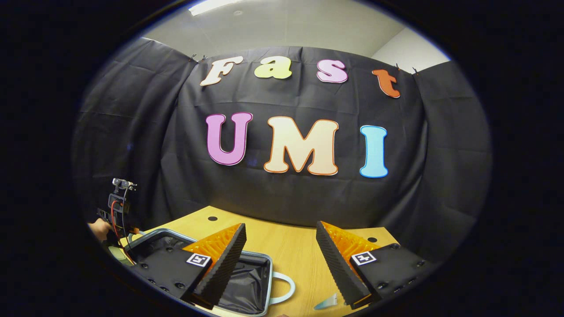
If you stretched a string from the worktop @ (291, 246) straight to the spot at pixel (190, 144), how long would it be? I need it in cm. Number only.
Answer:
86.1
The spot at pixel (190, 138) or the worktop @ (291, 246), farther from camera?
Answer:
spot at pixel (190, 138)
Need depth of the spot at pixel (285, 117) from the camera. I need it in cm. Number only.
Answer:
70.1
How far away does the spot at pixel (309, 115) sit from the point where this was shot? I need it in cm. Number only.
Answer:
69.6
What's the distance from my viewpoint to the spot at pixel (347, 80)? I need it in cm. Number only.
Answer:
67.5
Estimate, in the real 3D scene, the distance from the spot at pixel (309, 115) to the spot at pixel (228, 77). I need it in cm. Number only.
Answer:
62.8
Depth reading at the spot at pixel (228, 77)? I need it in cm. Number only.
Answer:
74.7
